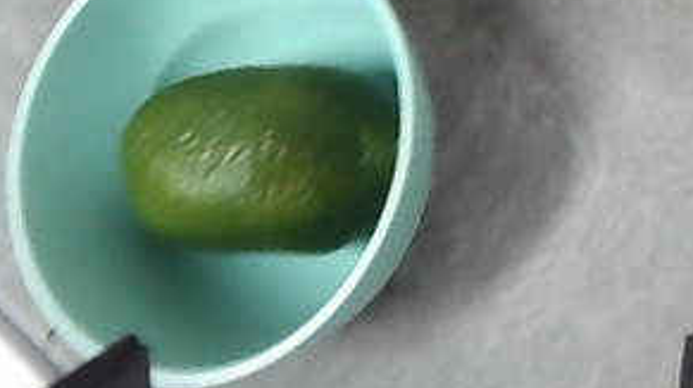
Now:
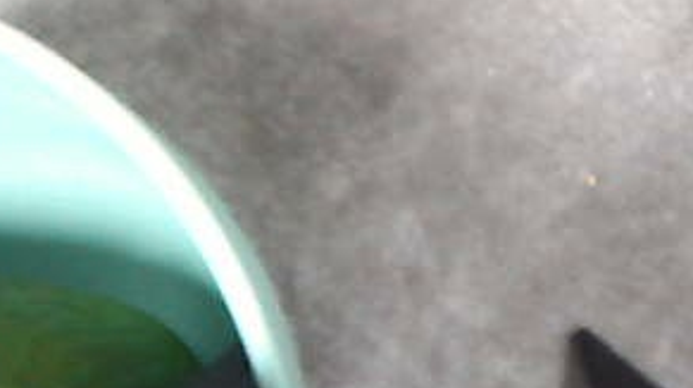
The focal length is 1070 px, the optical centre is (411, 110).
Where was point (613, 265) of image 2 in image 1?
[585, 24]
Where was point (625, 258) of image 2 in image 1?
[591, 19]
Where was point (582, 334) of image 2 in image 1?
on the gripper
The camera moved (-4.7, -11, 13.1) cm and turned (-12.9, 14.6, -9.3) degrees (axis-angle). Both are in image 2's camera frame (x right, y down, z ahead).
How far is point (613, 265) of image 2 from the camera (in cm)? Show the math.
Same point in image 1: (585, 24)
Lens distortion: small
Corrected for the turn = (585, 24) rotated by (12.9, -14.6, 9.3) degrees = (344, -217)
Shift in y = -217 − 265 = -482 px
Pixels from centre = -217 − 110 = -327 px
Depth = (focal length × move down − pixels from centre × move ahead) / shift = (1070 × (-11) − (-327) × 13.1) / (-482) = (-11770 − (-4283.7)) / (-482) = -7486.3 / (-482) = 15.5 cm
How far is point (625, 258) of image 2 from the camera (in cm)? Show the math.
Same point in image 1: (591, 19)
Lens distortion: small
Corrected for the turn = (591, 19) rotated by (12.9, -14.6, 9.3) degrees = (351, -221)
Shift in y = -221 − 258 = -479 px
Pixels from centre = -221 − 110 = -331 px
Depth = (focal length × move down − pixels from centre × move ahead) / shift = (1070 × (-11) − (-331) × 13.1) / (-479) = (-11770 − (-4336.1)) / (-479) = -7433.9 / (-479) = 15.5 cm
